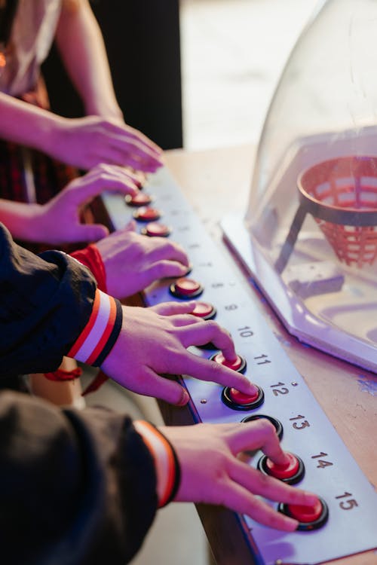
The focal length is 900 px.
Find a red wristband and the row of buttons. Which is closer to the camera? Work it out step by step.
Red wristband: at (93, 264), depth ~ 96.8 cm
Row of buttons: at (239, 364), depth ~ 82.5 cm
Compare the depths: 82.5 < 96.8
Answer: row of buttons
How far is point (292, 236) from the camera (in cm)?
96.6
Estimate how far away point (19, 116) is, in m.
1.209
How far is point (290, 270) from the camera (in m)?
0.962
